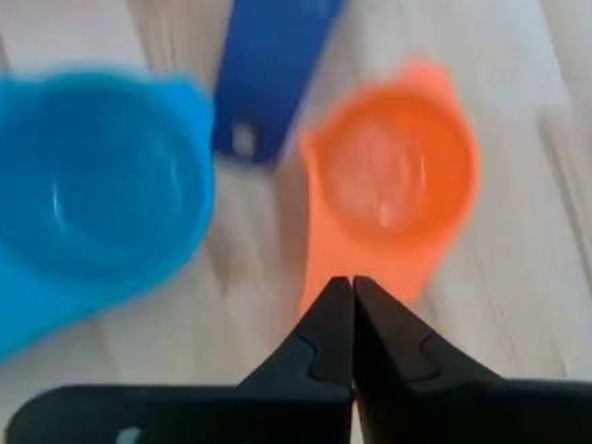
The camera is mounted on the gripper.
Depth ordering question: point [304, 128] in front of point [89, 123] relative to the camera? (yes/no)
No.
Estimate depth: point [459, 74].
191 millimetres.
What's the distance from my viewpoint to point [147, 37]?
166 millimetres.
